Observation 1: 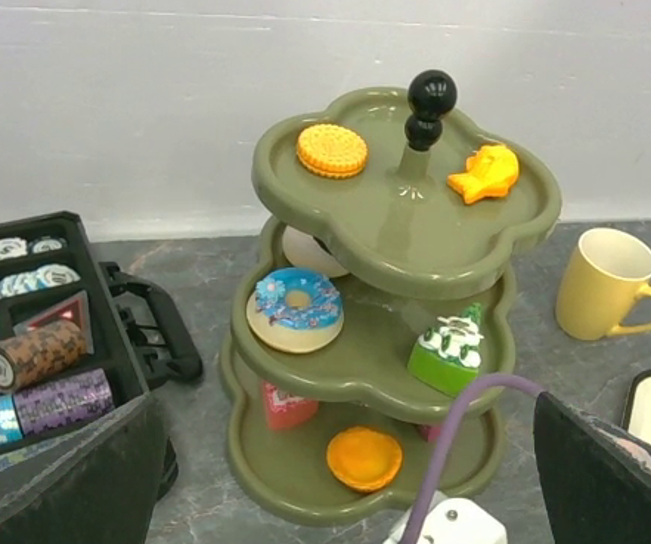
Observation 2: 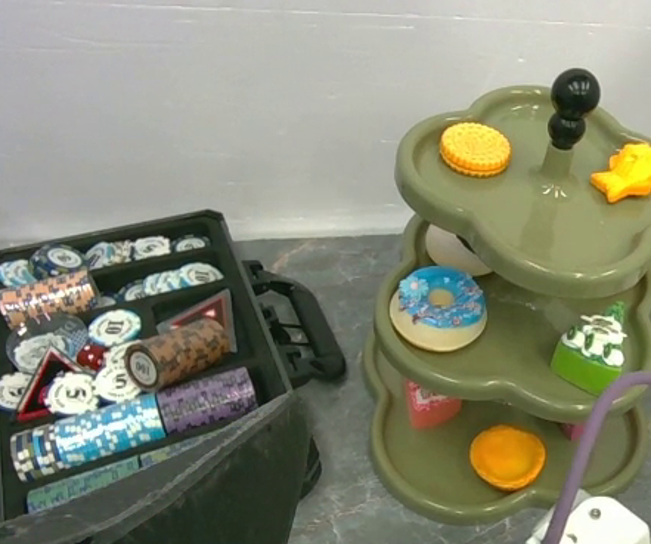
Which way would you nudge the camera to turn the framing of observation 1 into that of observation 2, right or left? Left.
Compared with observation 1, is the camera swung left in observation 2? Yes.
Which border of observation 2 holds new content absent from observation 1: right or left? Left.
